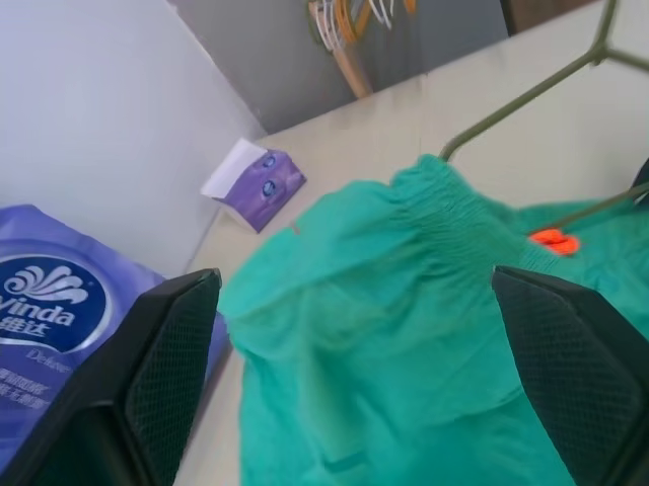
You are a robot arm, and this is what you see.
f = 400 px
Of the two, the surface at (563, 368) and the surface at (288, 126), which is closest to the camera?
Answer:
the surface at (563, 368)
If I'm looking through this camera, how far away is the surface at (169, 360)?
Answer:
approx. 2.8 inches
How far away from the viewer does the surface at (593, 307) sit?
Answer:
approx. 2.8 inches
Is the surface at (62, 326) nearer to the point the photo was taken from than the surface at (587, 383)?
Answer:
no
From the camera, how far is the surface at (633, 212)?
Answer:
approx. 12.0 inches
